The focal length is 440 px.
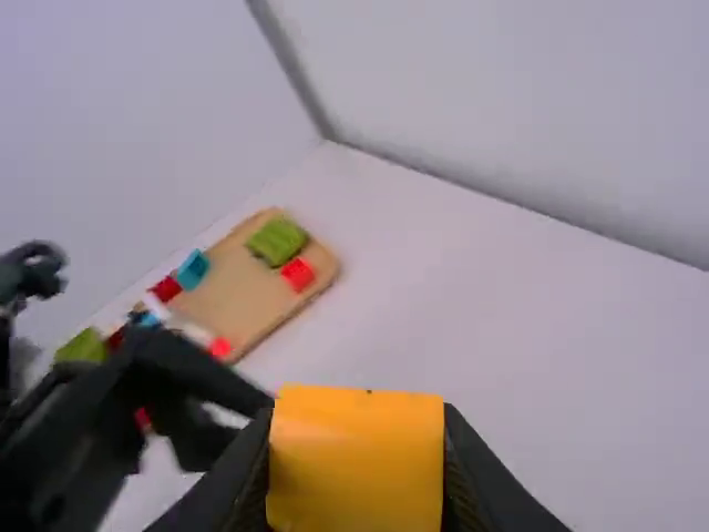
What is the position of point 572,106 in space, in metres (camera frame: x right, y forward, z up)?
(0.172, 0.343, 0.131)

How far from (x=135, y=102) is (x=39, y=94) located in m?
0.12

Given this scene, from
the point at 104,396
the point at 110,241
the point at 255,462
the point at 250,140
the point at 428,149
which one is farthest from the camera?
the point at 250,140

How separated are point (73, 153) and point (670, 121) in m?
0.74

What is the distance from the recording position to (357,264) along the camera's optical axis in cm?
50.6

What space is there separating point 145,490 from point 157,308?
260 mm

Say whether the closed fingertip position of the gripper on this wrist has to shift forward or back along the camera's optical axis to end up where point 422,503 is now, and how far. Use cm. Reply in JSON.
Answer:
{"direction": "back", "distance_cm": 1.8}

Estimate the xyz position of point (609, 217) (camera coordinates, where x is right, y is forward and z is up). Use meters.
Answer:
(0.227, 0.386, 0.048)

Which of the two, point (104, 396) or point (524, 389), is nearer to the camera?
point (104, 396)

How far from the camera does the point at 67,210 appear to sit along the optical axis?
2.210ft

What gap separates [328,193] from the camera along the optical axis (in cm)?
66.9

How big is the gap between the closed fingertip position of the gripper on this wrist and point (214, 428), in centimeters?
10.7

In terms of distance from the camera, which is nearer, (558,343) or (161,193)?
(558,343)

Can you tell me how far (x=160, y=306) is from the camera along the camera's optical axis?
2.028 ft

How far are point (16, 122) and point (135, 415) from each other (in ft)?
2.12

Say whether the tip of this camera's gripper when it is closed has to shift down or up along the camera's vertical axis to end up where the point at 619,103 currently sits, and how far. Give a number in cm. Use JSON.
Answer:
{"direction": "up", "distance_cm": 15.5}

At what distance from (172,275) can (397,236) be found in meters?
0.36

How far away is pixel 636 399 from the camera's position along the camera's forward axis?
27.4cm

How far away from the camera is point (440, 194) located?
21.01 inches

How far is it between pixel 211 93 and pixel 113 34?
0.15 m

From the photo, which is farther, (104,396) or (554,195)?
(554,195)

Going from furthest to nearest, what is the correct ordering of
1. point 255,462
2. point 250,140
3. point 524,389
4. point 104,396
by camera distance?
point 250,140 > point 524,389 > point 104,396 > point 255,462

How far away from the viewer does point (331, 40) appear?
594mm

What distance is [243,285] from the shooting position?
0.58 m

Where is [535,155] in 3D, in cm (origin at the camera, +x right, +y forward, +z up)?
(17.2, 41.4, 11.1)

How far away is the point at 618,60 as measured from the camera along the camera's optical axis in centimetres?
28.8

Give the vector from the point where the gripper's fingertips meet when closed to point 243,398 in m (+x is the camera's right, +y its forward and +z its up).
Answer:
(-0.040, 0.058, -0.010)
